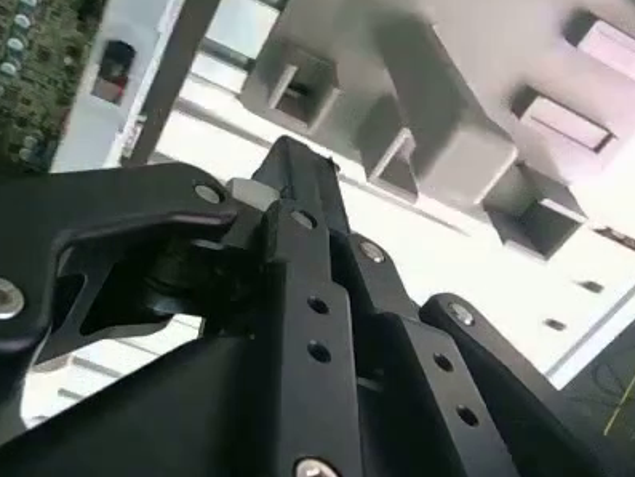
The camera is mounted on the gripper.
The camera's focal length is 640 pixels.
### I'm checking: the point at (210, 394) further than 200 millimeters from the camera?
no

### Quick one: the point at (472, 394) or the point at (245, 140), which is farther out from the camera? Reply in plain English.
Probably the point at (245, 140).

### Of the point at (395, 50) and the point at (10, 458), which is a longer way from the camera? Reply in plain English.
The point at (395, 50) is more distant.

### Does the point at (331, 256) lie farther from the camera than the point at (559, 133)?
no

### Could you tell me how far apart the point at (210, 394) and the point at (472, 394) really are? Reply in plain English.
roughly 39 millimeters

